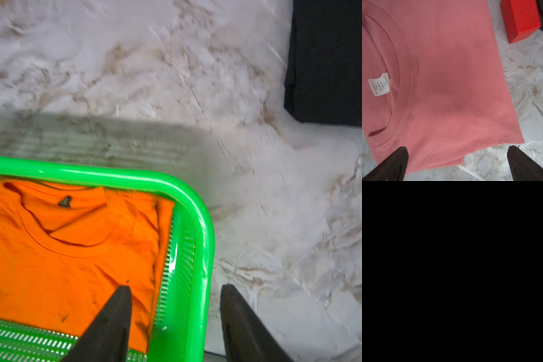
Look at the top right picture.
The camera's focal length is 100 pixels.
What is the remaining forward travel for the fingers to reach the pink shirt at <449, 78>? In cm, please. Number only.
7.7

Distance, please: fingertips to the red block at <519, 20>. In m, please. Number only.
0.158

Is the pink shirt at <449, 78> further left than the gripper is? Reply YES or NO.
YES

